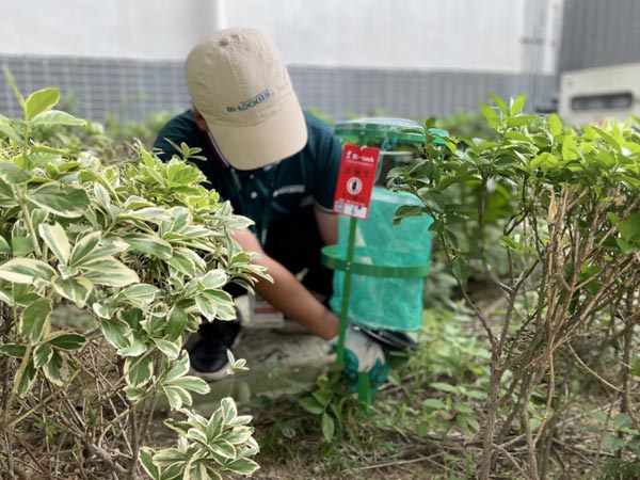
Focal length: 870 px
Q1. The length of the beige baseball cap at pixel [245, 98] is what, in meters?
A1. 0.266 m.

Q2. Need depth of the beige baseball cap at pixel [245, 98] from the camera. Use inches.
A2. 63.0 in.

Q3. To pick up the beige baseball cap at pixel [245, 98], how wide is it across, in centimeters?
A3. 17.5 cm.

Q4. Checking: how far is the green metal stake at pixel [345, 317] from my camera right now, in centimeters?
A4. 164.4 cm.

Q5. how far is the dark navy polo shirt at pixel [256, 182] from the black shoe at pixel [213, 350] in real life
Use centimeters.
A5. 37.5 cm.

